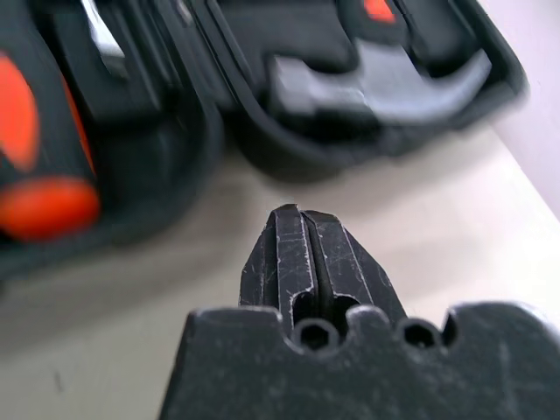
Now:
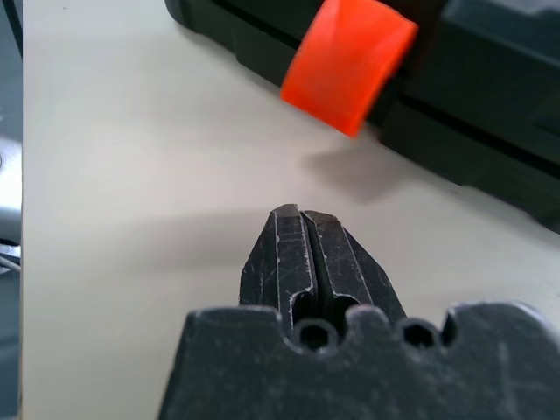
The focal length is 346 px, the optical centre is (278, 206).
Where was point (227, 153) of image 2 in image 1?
out of view
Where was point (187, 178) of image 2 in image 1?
out of view
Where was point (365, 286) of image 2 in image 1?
on the gripper
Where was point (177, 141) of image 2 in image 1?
out of view
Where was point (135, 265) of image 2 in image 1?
out of view
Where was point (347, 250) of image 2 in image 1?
on the gripper
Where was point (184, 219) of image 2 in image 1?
out of view
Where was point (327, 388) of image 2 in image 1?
on the gripper
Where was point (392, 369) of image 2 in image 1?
on the gripper
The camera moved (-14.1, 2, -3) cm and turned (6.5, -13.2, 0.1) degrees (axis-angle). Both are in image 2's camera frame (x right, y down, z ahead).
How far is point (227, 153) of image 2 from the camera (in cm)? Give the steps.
Match in image 1: out of view, so can't triangulate
Depth by eye ≈ 12.9 cm
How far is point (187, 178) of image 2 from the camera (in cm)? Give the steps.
Match in image 1: out of view, so can't triangulate
Depth by eye ≈ 12.3 cm
